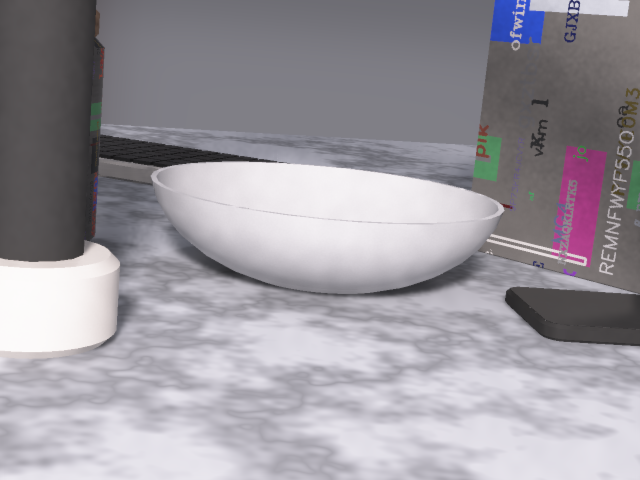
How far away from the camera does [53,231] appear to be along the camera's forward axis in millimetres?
393

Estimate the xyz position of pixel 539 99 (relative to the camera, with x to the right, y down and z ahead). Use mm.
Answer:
(134, -86, 632)

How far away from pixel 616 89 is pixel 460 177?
447mm

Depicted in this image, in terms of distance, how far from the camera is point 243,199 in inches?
24.70

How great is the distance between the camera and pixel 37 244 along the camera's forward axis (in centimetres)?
39.2

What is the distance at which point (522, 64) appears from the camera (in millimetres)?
639

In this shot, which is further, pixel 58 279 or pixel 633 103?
pixel 633 103

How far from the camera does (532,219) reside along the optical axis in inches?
25.28

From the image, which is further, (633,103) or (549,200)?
(549,200)

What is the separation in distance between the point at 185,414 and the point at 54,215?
0.097 meters

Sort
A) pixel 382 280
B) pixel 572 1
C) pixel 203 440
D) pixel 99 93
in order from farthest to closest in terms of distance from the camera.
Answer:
pixel 572 1 > pixel 99 93 > pixel 382 280 > pixel 203 440

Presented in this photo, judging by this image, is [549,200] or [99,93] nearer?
[99,93]

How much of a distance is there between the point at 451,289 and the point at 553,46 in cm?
16.9

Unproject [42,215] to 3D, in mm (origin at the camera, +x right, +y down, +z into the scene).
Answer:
(-104, -9, 390)

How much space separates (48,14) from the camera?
37.5 centimetres

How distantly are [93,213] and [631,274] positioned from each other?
0.307 meters

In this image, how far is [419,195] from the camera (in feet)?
2.066

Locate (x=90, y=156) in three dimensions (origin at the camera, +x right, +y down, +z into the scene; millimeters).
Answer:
(-124, -45, 559)

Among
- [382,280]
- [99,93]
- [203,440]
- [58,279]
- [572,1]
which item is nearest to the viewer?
[203,440]

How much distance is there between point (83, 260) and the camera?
40.2 cm

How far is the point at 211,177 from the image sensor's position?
0.617 m

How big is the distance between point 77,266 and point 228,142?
2.522 feet

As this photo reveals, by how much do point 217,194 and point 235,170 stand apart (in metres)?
0.023
